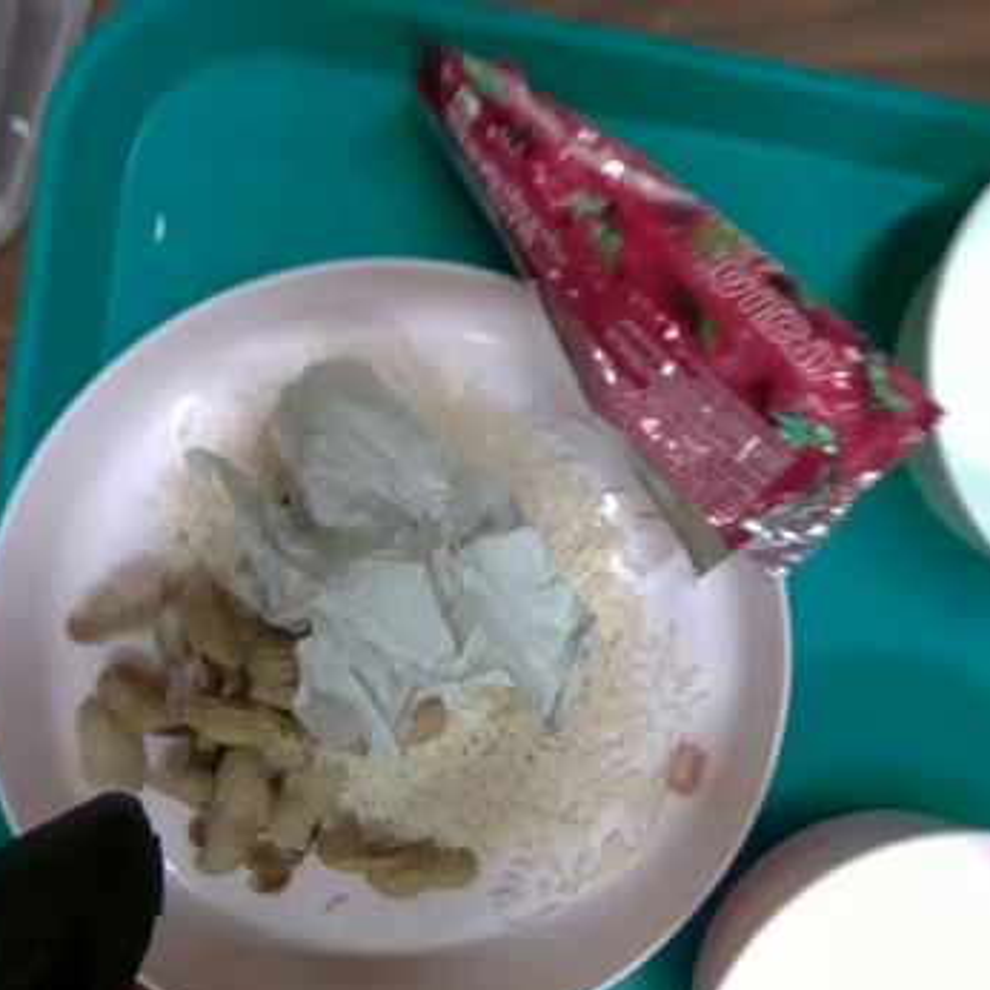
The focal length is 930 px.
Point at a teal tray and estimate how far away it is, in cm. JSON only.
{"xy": [236, 130], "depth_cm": 22.7}
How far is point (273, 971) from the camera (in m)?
0.225
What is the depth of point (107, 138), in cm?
21.8
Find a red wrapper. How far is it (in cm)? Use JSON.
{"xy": [768, 413], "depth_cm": 19.2}
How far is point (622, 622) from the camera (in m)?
0.235
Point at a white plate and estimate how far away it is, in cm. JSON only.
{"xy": [261, 959], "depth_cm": 22.5}
